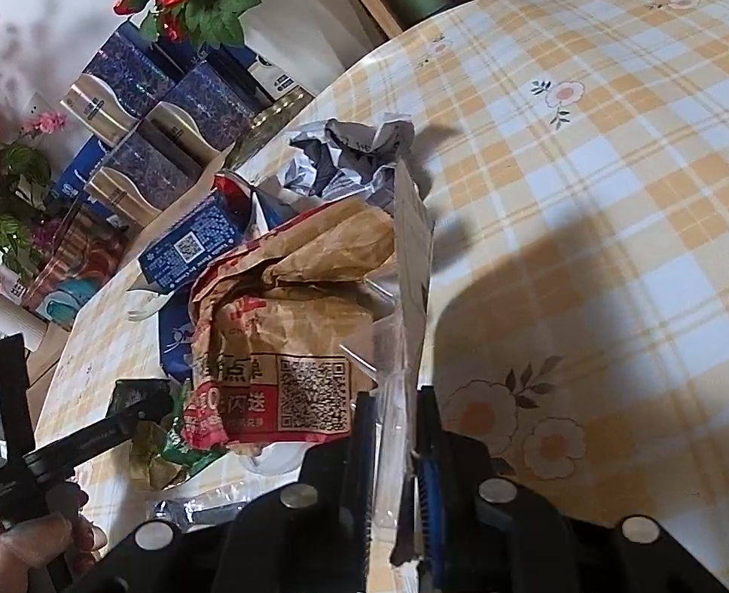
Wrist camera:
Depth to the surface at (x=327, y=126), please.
29.1cm

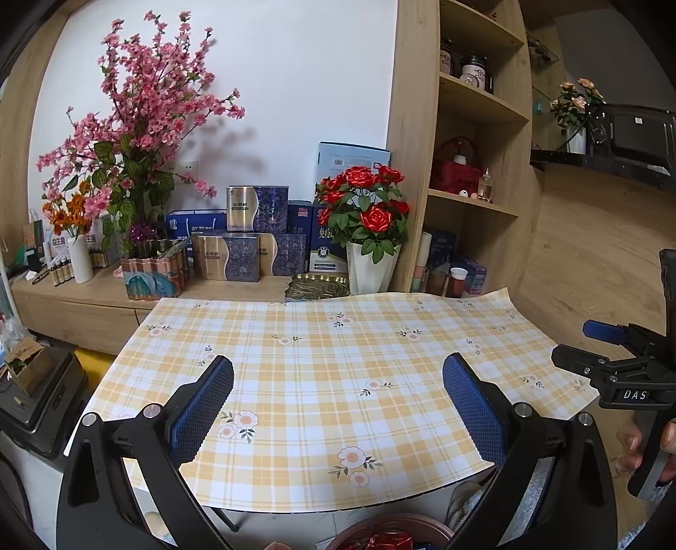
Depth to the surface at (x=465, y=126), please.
90.7cm

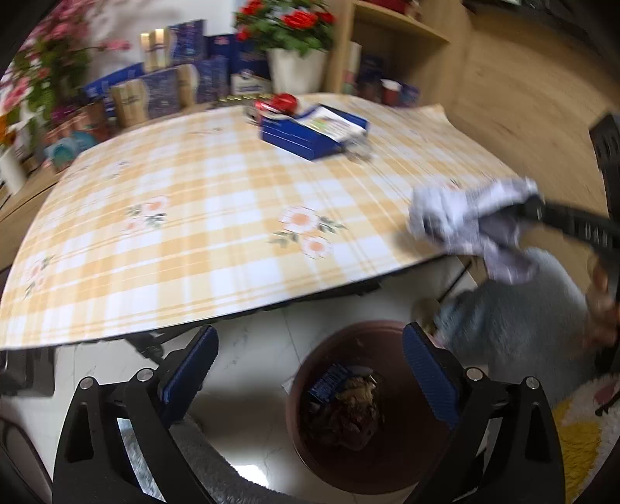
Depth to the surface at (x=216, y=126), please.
40.4cm

